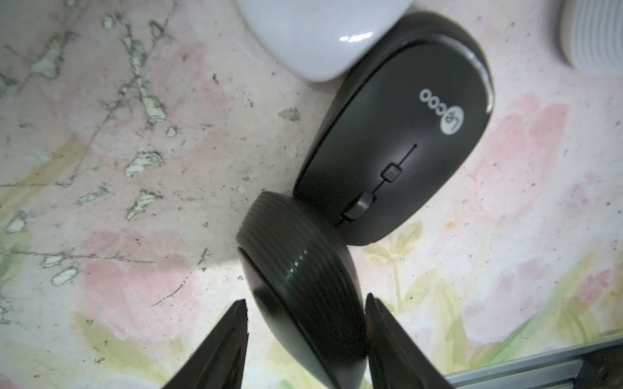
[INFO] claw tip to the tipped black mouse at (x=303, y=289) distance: 1.2 inches
